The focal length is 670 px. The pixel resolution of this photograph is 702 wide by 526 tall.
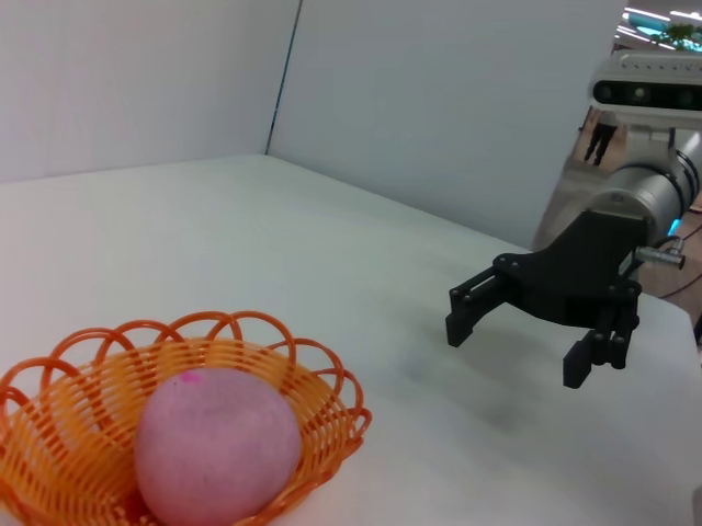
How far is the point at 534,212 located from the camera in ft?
2.654

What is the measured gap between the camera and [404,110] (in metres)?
0.830

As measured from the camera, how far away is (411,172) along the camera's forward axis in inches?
33.34

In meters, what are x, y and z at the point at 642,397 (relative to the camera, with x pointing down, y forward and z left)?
(0.094, 0.482, -0.213)

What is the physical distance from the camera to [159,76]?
2.143 feet

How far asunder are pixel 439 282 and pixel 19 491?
16.61 inches

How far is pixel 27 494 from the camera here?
23.5 centimetres

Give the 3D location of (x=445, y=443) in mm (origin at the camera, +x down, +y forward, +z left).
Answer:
(95, 360, -55)

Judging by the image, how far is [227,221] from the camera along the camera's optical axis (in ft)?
1.972

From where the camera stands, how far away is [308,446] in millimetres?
296

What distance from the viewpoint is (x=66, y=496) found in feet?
0.813

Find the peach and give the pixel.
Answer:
[216,444]

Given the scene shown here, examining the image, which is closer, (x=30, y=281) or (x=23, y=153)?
(x=30, y=281)

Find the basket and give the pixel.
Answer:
(324,378)

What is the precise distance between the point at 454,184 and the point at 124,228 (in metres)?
0.444

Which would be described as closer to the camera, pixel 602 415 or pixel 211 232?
pixel 602 415

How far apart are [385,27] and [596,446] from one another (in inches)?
22.89

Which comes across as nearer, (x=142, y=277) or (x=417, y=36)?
(x=142, y=277)

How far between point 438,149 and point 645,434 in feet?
1.567
